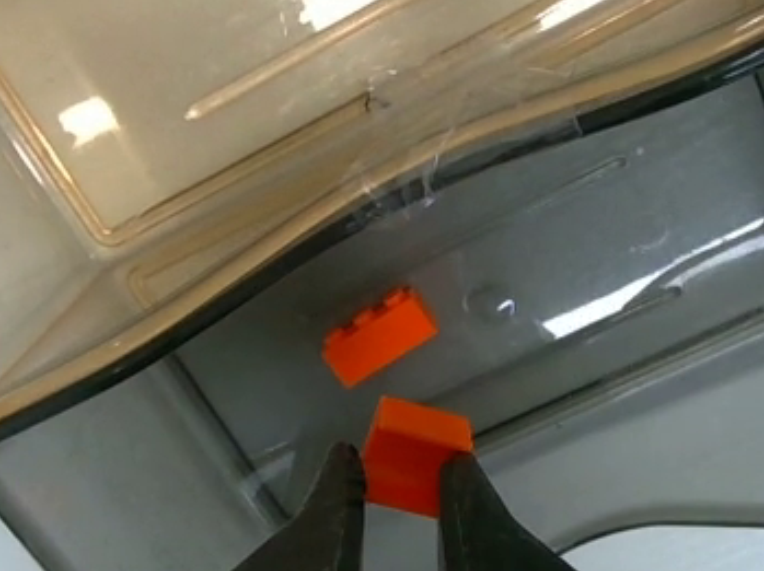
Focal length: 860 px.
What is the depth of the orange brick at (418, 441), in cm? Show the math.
Physical span ≈ 1.8 cm
Opposite edges: (401, 508), (428, 406)
Span in the image = √((428 - 401)² + (508 - 406)²) = 106 px
Distance from the camera = focal length × physical span / span in the image = 860 × 1.8 / 106 = 14.6 cm
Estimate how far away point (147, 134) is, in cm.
17.7
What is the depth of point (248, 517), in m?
0.21
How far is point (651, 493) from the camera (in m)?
0.17
